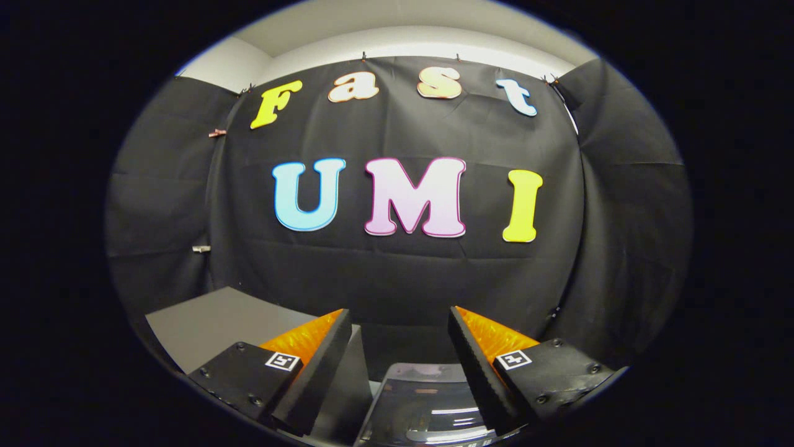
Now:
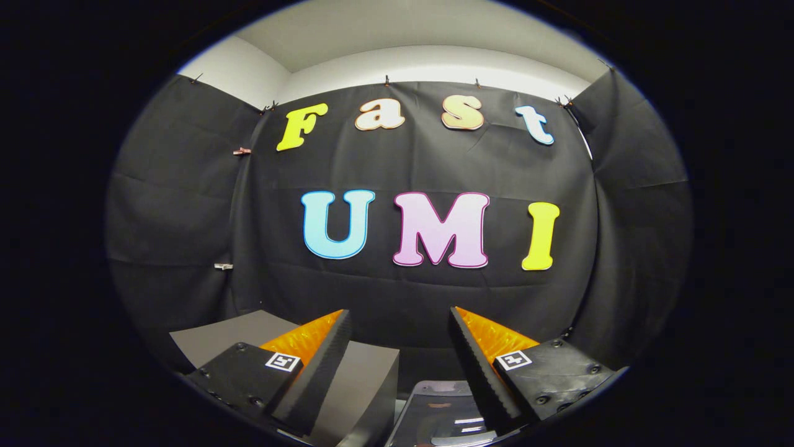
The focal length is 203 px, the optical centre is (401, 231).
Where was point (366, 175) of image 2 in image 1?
[338, 144]
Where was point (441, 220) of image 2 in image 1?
[415, 185]
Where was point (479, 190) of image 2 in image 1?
[455, 155]
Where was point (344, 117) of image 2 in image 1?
[318, 91]
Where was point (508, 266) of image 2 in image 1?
[487, 236]
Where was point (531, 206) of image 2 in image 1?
[511, 173]
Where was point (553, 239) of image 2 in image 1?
[536, 210]
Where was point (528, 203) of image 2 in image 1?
[508, 170]
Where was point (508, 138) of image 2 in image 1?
[487, 107]
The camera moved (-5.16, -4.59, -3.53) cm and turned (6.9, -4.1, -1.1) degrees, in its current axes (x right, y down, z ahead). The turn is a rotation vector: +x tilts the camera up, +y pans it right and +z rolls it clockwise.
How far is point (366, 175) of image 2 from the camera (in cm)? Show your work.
Same point in image 1: (338, 144)
Lens distortion: too large to triangulate
Depth ≈ 81.7 cm
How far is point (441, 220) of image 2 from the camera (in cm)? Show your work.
Same point in image 1: (415, 185)
Lens distortion: too large to triangulate
Depth ≈ 76.4 cm
